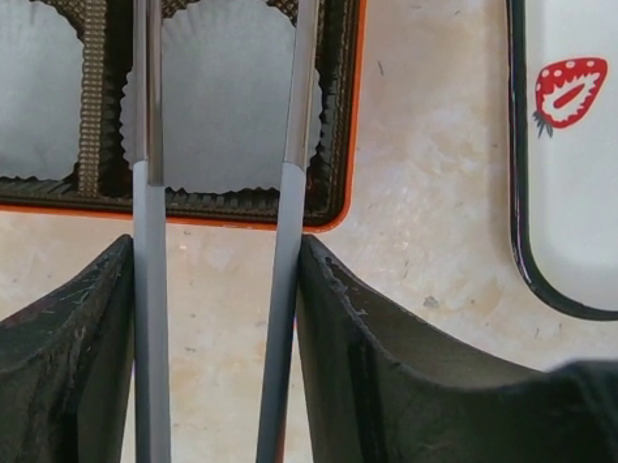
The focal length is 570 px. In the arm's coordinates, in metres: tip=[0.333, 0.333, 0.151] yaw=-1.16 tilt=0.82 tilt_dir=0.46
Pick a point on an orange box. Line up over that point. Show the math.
Orange box: at (352, 47)
Spot straight below the gripper: (233, 208)
Error right in the picture ≈ 0.047 m
Error up in the picture ≈ 0.065 m
Picture right, in the arm's axes = (cos(yaw), sin(yaw)) = (cos(-1.16), sin(-1.16)) = (0.399, -0.917)
Picture up, in the arm's axes = (-sin(yaw), cos(yaw)) = (0.917, 0.399)
Move = error right * picture right + error up * picture up = 0.047 * (0.399, -0.917) + 0.065 * (0.917, 0.399) = (0.078, -0.017) m
Target = tip + move = (0.333, 0.333) + (0.078, -0.017) = (0.411, 0.316) m
Length of the move = sqrt(0.078^2 + (-0.017)^2) = 0.080 m
Lined up before moving (within 0.02 m)? 0.080 >= 0.02, so no
